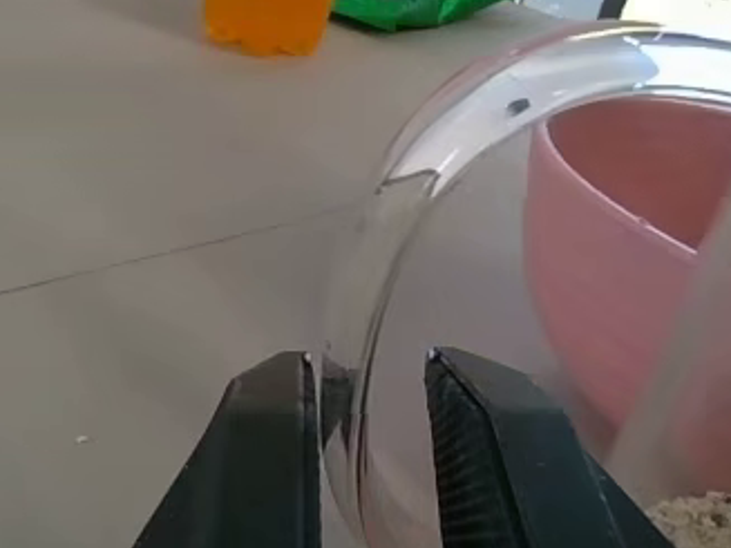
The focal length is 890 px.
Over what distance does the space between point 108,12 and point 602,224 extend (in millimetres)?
361

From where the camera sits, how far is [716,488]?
0.15m

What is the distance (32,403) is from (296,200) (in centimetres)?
13.1

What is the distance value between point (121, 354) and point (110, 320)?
1.3 cm

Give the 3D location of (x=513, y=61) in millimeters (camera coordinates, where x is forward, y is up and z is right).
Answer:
(85, 20, 14)

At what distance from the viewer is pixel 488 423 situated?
77 millimetres

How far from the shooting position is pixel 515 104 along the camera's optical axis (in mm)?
86

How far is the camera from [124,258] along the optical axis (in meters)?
0.22

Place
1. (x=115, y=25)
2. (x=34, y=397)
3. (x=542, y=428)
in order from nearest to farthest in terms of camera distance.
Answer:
1. (x=542, y=428)
2. (x=34, y=397)
3. (x=115, y=25)

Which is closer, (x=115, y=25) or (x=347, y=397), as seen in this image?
(x=347, y=397)

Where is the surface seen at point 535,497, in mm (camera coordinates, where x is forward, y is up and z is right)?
(68, -17, 13)

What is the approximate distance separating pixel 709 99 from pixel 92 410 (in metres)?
0.12

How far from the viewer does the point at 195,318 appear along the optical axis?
203 mm

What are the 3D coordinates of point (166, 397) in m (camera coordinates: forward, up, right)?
(0.173, -0.025, -0.040)

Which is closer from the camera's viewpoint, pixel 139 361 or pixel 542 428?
pixel 542 428

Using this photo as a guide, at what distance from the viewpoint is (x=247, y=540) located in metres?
0.06

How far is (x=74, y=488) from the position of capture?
0.473 ft

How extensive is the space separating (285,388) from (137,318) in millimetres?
125

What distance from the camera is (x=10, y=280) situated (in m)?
0.20

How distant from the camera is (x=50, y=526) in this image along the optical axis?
13.5cm

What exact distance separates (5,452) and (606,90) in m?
0.12

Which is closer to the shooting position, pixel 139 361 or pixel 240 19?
pixel 139 361

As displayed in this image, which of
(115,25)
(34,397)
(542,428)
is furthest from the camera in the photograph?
(115,25)
